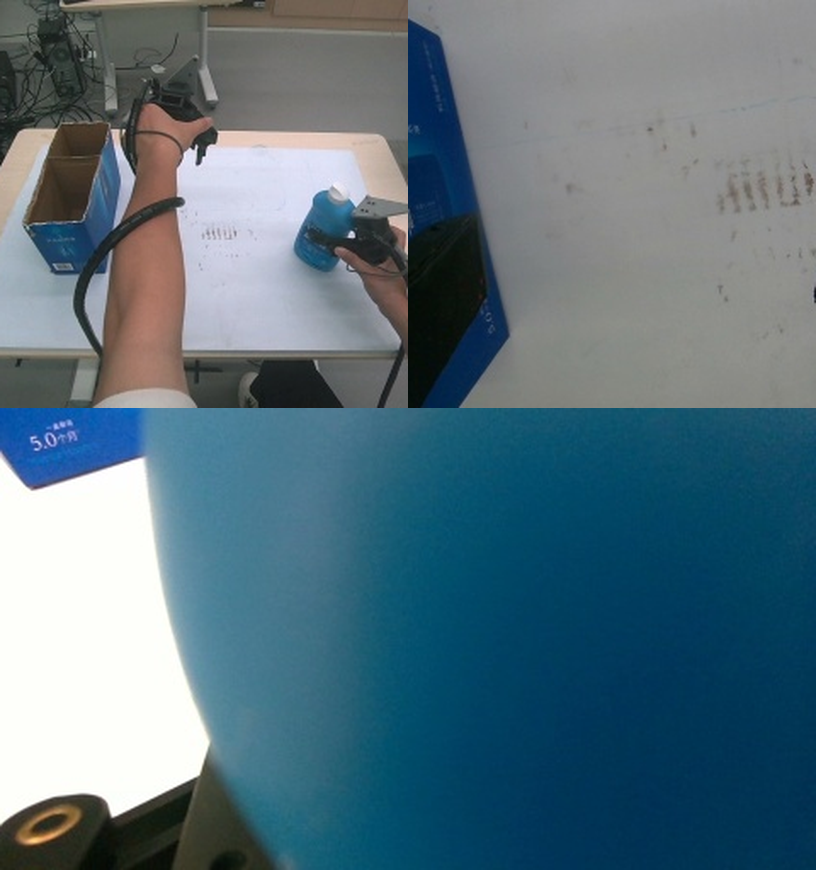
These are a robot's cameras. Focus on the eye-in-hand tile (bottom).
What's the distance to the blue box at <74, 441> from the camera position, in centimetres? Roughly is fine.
34 centimetres
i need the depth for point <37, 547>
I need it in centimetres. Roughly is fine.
28 centimetres
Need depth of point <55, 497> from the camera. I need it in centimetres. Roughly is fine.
33 centimetres
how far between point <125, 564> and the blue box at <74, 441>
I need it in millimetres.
158 millimetres
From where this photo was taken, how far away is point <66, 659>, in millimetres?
214 millimetres
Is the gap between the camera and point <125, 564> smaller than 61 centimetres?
yes
